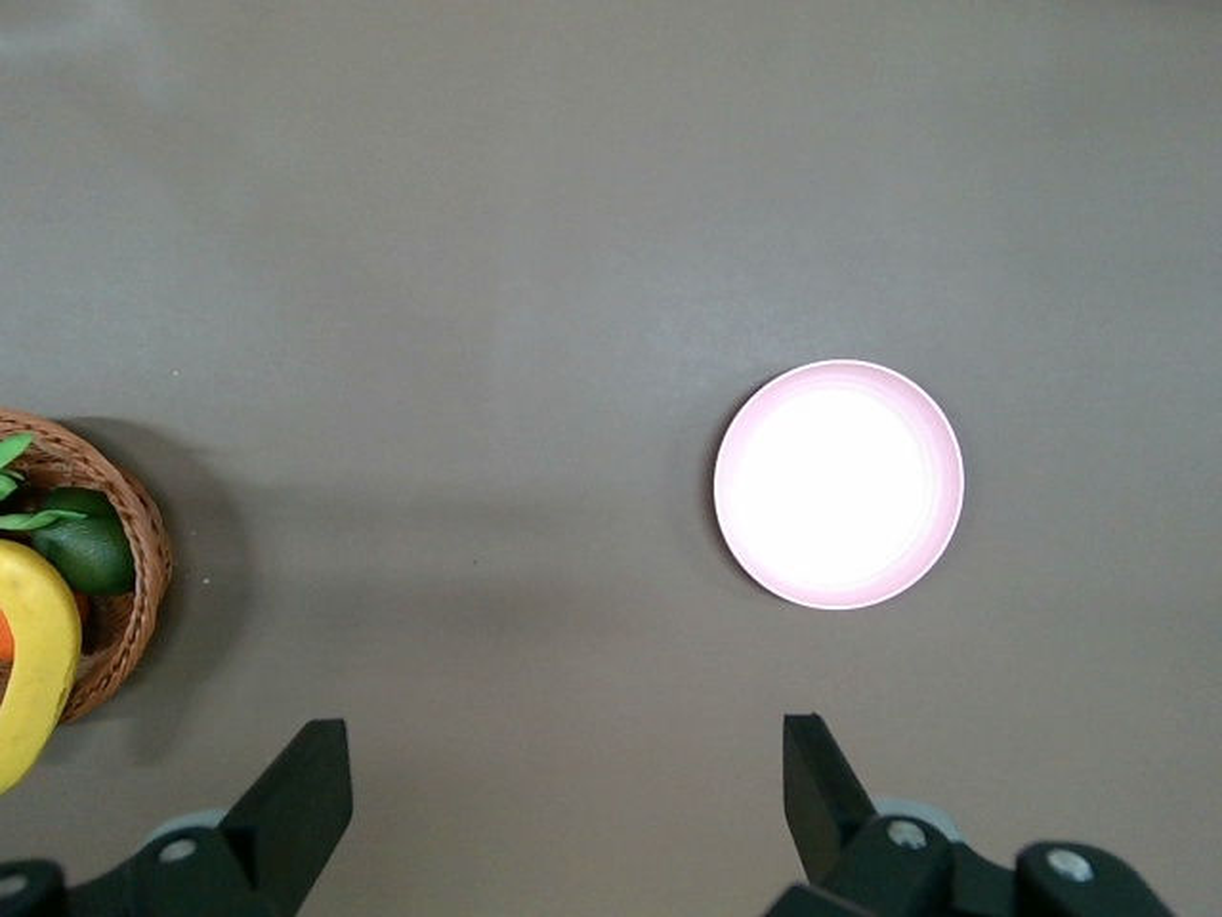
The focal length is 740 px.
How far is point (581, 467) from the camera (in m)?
0.601
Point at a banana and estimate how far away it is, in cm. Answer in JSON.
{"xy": [35, 597], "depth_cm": 49.5}
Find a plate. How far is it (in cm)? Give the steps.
Location: (837, 478)
Opposite edges: (715, 484), (963, 484)
Size in the image = 963 − 715 = 248 px
Physical size ≈ 19.8 cm
Distance from the camera = focal length × physical size / size in the image = 740 × 19.8 / 248 = 59.1 cm
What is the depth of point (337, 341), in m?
0.594
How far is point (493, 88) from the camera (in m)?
0.581
